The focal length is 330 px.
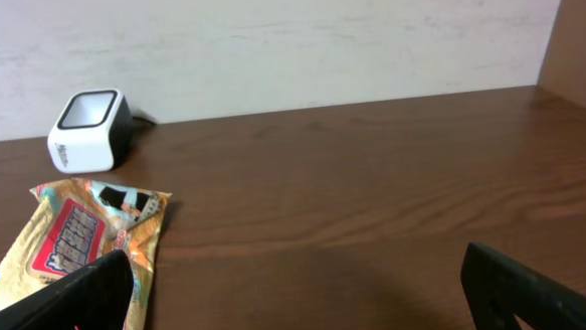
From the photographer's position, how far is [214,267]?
12.10 inches

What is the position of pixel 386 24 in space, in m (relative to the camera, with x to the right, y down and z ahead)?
(0.161, -0.242, 0.556)

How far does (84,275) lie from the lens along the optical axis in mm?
77

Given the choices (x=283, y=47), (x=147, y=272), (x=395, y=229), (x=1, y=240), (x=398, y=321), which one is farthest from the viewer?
(x=283, y=47)

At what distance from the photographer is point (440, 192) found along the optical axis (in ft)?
1.237

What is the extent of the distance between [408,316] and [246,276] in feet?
0.455

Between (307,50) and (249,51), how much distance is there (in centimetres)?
9.9

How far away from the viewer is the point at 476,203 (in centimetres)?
35.6

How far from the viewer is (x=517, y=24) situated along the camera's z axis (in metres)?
0.579

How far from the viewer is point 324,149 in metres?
0.478

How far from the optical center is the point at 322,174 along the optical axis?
1.394 ft

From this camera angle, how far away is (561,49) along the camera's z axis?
578mm

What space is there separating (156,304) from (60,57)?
0.471m

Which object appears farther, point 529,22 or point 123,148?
point 529,22

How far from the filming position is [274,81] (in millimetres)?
586

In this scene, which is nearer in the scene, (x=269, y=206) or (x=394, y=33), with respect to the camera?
(x=269, y=206)

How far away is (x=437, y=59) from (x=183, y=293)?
1.863 ft

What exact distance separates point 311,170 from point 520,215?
9.31 inches

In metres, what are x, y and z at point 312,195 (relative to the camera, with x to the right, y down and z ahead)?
(0.023, 0.036, 0.389)

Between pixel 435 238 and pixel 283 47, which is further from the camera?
pixel 283 47

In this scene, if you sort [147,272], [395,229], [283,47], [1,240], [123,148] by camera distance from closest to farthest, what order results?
1. [147,272]
2. [395,229]
3. [1,240]
4. [123,148]
5. [283,47]

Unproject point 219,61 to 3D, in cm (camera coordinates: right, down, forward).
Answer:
(-12.7, -17.8, 55.9)
